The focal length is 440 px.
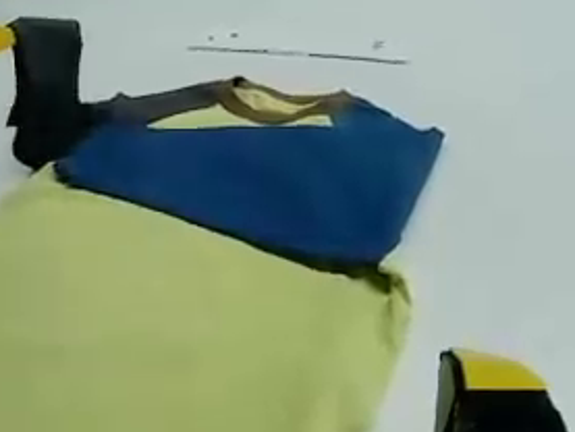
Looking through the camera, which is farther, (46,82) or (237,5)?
(237,5)

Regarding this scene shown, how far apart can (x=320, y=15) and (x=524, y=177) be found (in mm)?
397

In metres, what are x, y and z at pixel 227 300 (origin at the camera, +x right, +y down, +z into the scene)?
(-0.035, 0.052, 0.264)

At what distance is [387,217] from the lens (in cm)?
29.1

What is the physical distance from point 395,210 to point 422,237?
26mm

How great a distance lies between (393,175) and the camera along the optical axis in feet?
1.050

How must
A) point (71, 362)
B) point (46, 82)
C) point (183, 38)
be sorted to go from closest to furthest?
point (71, 362) → point (46, 82) → point (183, 38)

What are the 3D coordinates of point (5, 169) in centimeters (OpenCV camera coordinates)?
(-29.5, -4.2, 39.2)

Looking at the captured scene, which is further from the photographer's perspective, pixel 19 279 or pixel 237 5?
pixel 237 5

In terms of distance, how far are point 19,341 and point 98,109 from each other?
11.63 inches

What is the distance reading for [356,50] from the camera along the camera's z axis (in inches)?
19.20

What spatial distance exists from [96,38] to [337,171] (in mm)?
546

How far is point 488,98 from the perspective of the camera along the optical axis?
15.37 inches

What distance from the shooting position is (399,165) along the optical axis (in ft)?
1.076

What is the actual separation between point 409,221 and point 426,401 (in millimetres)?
129

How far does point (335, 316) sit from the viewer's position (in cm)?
24.9

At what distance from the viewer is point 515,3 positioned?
0.560m

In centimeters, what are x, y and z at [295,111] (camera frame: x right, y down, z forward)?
(0.9, -9.8, 40.6)

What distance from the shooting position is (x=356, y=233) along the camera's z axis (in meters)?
0.284

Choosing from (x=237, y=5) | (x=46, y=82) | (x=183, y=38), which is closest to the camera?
(x=46, y=82)

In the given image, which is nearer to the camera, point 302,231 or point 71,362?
point 71,362

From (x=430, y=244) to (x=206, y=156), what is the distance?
19.6cm

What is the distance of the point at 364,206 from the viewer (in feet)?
0.990
